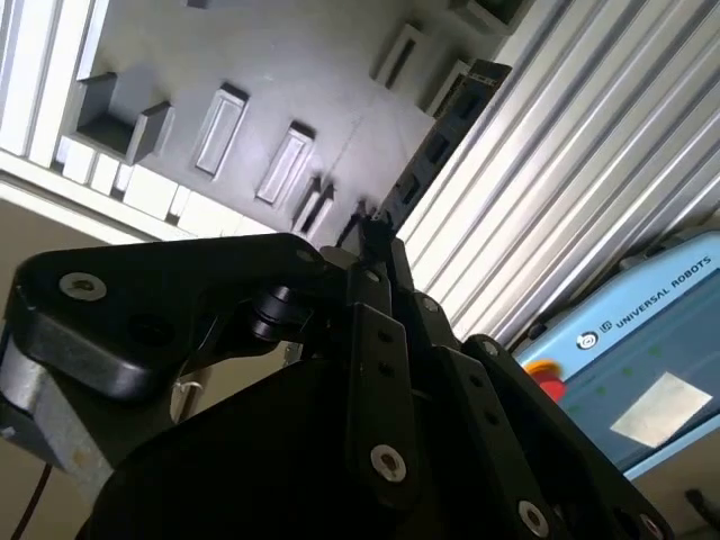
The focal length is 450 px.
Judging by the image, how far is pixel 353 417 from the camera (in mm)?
67

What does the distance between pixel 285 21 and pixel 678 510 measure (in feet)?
8.71

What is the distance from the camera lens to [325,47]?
0.27 m

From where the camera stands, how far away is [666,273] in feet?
1.07

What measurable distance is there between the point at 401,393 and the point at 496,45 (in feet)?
0.86

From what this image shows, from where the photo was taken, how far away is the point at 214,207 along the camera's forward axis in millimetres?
317

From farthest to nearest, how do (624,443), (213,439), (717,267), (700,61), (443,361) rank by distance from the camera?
(624,443), (717,267), (700,61), (443,361), (213,439)

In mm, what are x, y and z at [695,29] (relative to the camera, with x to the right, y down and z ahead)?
(212, -151, 278)

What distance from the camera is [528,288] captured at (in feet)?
1.21

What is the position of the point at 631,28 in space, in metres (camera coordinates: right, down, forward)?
(0.171, -0.151, 0.276)

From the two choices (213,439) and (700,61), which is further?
(700,61)

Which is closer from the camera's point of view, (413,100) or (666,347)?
(413,100)

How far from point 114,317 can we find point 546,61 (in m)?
0.30

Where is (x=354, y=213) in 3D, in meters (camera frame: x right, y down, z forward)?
(-0.003, -0.039, 0.315)

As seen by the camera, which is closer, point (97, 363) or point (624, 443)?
point (97, 363)

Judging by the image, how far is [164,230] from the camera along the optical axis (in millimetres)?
325

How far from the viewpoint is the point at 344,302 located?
0.348 ft

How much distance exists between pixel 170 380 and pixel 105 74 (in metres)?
0.26

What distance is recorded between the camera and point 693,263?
323 mm

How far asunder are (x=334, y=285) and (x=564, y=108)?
10.22 inches

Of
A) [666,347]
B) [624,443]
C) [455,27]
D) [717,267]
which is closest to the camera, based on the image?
[455,27]

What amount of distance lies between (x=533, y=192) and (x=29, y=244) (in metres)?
0.37

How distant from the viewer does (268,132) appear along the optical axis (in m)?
0.29
